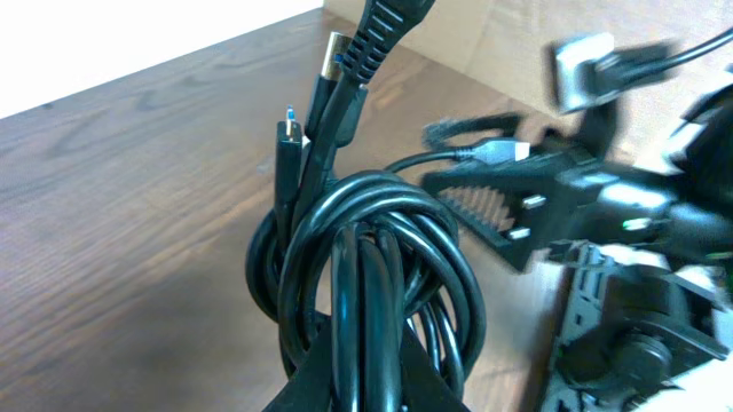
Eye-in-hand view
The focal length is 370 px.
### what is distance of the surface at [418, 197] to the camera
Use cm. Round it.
13 cm

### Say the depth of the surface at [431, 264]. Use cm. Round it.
13 cm

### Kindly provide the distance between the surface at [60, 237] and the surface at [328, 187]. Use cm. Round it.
43 cm

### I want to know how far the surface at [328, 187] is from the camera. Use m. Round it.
0.12 m

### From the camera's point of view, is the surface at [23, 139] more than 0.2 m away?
Yes

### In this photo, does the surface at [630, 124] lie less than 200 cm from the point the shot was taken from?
Yes

